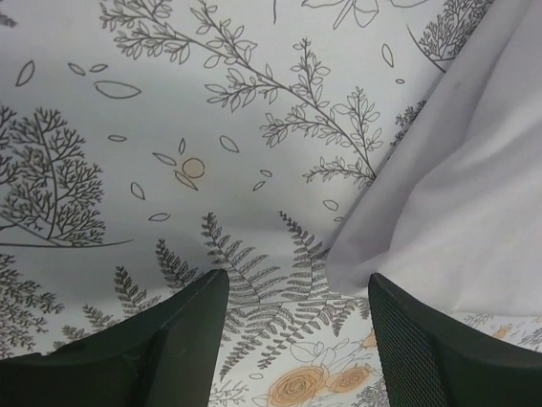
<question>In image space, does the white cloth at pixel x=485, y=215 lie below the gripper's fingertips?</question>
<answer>No.</answer>
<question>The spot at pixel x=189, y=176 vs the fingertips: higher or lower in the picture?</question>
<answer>Higher.</answer>
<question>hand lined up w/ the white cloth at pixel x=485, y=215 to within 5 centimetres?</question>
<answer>No.</answer>
